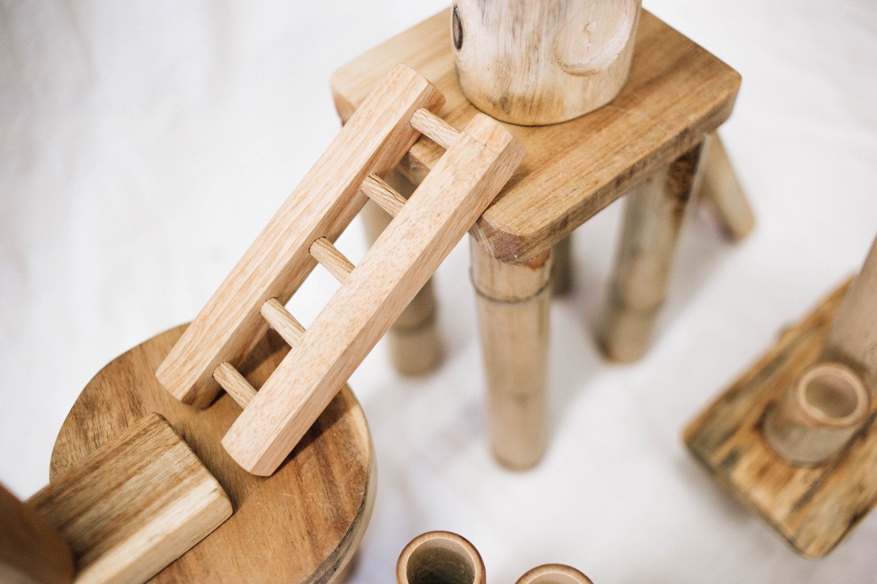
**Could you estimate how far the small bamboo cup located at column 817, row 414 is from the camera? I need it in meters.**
0.404

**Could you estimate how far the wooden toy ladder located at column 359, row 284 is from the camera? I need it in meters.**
0.345

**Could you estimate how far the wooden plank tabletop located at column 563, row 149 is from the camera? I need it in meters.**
0.369

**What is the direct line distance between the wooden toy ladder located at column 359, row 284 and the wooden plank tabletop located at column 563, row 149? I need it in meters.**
0.083

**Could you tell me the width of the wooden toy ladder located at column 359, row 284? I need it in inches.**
2.0

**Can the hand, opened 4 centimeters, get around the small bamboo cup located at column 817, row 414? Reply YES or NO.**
YES

